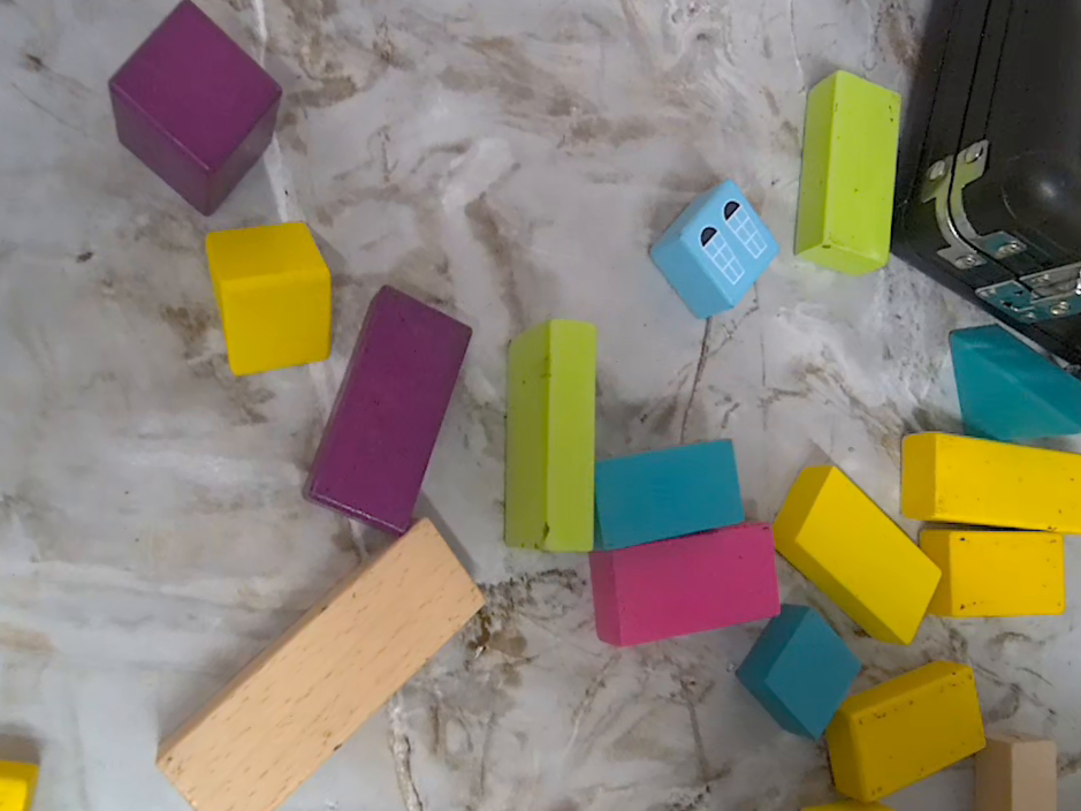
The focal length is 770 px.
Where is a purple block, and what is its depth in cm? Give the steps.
Location: (402, 377)
Edge pixels: (354, 516), (429, 306)
Size in the image = sqrt((429 - 354)^2 + (516 - 306)^2) = 223 px
Real size ≈ 5.9 cm
Depth = focal length * real size / size in the image = 770 * 5.9 / 223 = 20.4 cm
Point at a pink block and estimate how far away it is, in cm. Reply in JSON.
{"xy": [693, 584], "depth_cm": 24.1}
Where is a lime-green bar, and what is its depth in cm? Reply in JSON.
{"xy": [555, 354], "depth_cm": 21.3}
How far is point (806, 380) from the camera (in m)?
0.278
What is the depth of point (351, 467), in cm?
20.7
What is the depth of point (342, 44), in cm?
22.8
